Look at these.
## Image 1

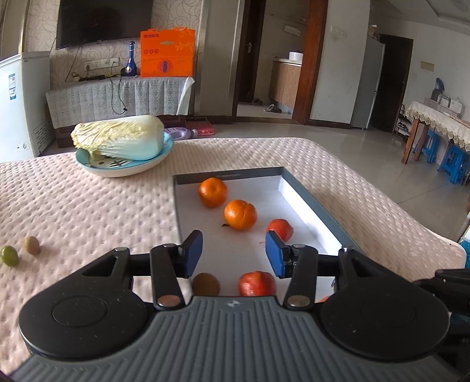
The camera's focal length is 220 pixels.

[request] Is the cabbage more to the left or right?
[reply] left
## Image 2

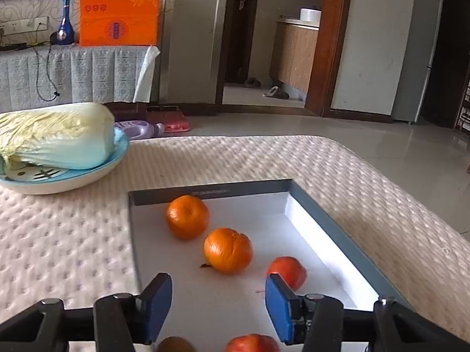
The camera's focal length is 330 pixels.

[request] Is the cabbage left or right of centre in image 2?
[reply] left
